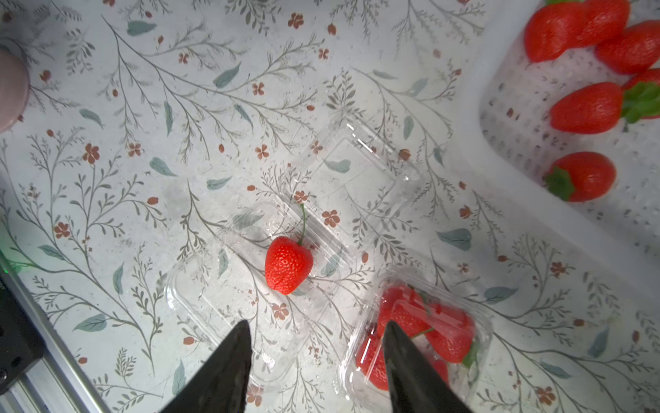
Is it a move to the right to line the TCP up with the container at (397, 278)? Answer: yes
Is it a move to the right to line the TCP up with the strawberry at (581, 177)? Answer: yes
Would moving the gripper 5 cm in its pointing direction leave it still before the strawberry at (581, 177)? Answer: yes
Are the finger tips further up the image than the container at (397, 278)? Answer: no
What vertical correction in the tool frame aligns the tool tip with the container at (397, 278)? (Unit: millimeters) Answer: down: 71 mm
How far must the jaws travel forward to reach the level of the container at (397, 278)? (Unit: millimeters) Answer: about 105 mm
